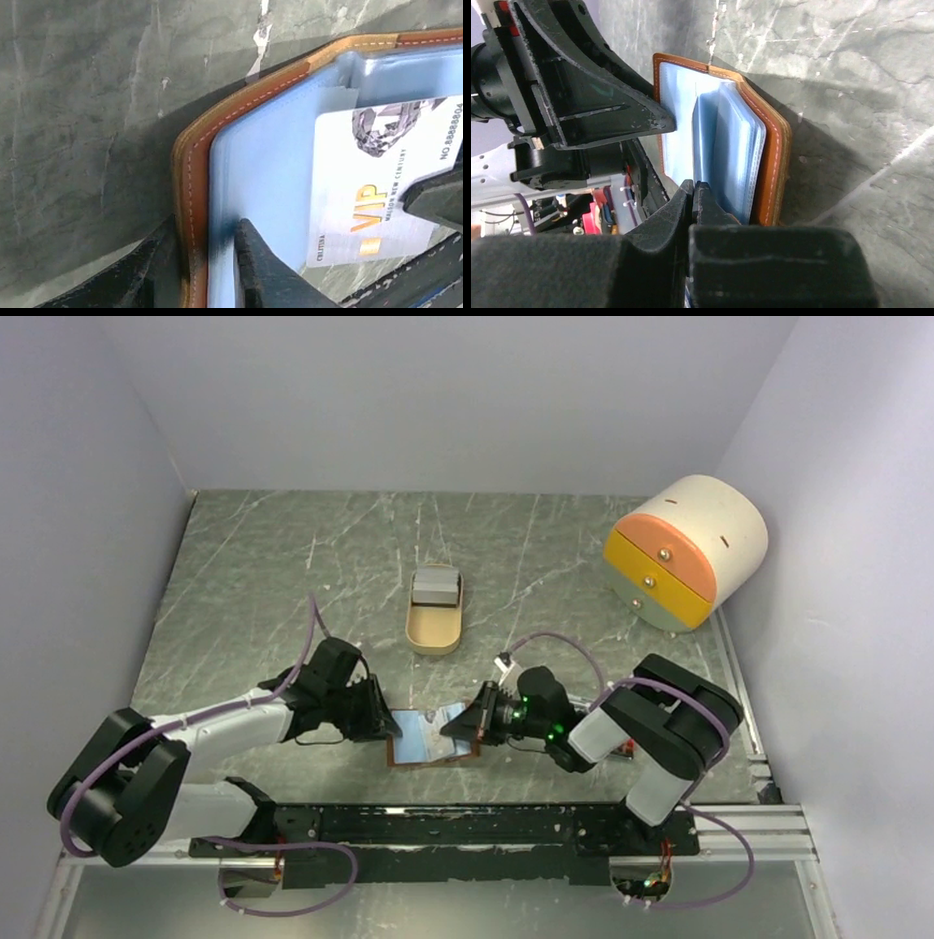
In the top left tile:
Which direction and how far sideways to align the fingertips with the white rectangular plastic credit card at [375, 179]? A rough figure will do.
right: 6 centimeters

